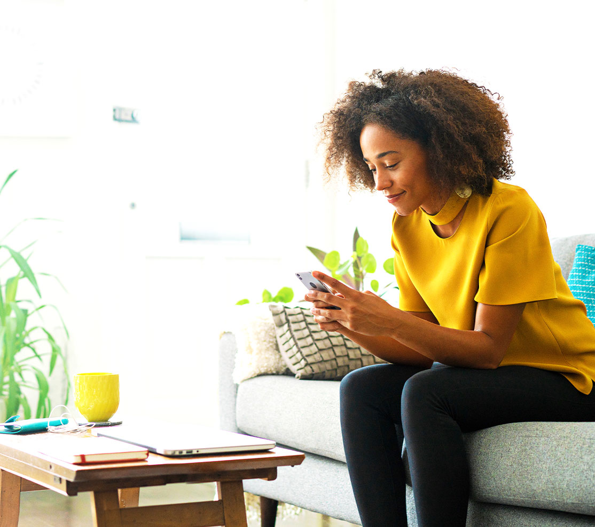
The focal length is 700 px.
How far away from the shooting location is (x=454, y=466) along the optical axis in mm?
1203

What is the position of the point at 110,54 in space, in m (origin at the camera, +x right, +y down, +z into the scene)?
(-0.87, -0.97, 3.25)

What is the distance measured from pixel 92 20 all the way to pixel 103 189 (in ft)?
2.56

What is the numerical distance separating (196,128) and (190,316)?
3.03 feet

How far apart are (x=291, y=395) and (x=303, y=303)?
0.54 metres

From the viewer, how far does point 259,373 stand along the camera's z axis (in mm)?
2186

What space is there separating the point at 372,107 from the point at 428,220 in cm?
27

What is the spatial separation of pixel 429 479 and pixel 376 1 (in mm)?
2710

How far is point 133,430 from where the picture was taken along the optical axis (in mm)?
1277

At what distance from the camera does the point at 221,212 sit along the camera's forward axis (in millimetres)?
3502

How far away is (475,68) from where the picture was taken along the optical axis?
265 cm

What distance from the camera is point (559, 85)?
2.31 m

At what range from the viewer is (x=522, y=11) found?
2.46 m

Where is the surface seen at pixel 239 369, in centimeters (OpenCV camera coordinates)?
(-18, 33, 221)

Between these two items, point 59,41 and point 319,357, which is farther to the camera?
point 59,41

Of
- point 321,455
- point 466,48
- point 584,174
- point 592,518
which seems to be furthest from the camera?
point 466,48

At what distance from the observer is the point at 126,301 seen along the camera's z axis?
326cm

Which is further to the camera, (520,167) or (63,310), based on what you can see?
(63,310)

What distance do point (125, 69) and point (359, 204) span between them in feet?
4.21

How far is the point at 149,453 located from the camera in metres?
1.10

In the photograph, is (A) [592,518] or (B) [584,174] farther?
(B) [584,174]

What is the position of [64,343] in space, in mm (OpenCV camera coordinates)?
(-1050, 361, 3164)

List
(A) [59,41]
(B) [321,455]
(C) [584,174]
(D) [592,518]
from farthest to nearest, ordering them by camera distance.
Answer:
(A) [59,41]
(C) [584,174]
(B) [321,455]
(D) [592,518]
